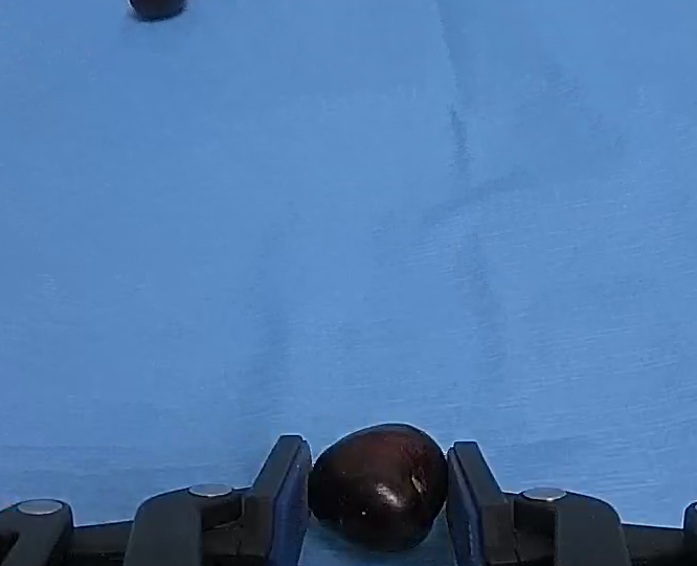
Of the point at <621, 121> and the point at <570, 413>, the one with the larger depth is the point at <621, 121>.
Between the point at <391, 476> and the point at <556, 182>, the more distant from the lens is the point at <556, 182>.
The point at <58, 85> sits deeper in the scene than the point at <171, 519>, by 21.4 cm.
